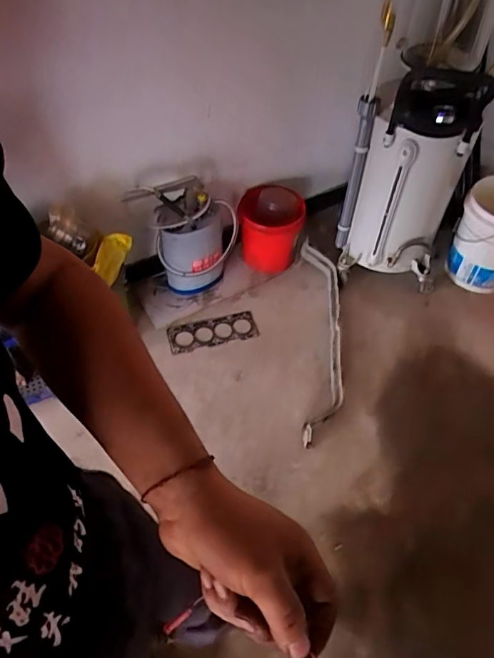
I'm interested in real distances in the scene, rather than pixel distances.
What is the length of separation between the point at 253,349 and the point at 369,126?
814mm

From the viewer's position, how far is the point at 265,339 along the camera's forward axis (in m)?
1.72

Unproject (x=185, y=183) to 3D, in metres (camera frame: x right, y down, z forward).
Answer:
(-0.195, -0.466, 1.515)

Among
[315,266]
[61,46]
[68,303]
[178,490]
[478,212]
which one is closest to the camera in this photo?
[178,490]

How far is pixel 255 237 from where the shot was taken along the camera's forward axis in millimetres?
1730

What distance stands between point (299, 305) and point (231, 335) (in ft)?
0.92

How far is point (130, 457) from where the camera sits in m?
0.35

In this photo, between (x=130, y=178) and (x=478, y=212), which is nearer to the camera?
(x=130, y=178)

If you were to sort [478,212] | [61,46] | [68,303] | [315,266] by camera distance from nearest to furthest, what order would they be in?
[68,303] < [61,46] < [478,212] < [315,266]

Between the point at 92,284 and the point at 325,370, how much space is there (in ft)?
4.06

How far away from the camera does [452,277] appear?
1.88 meters

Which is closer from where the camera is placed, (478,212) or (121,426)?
(121,426)

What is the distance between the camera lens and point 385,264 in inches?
68.82

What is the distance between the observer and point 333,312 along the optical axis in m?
1.73

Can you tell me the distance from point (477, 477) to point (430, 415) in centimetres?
28.2

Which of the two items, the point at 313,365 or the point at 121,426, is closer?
the point at 121,426

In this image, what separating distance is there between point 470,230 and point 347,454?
0.92 metres

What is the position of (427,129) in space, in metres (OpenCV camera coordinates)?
(0.495, -0.548, 1.304)

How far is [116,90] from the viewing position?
139.4cm

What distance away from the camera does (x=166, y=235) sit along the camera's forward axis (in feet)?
5.22

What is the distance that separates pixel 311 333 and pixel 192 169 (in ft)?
2.31

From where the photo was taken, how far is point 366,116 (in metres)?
1.41

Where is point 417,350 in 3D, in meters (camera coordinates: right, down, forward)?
(0.597, 0.076, 1.663)
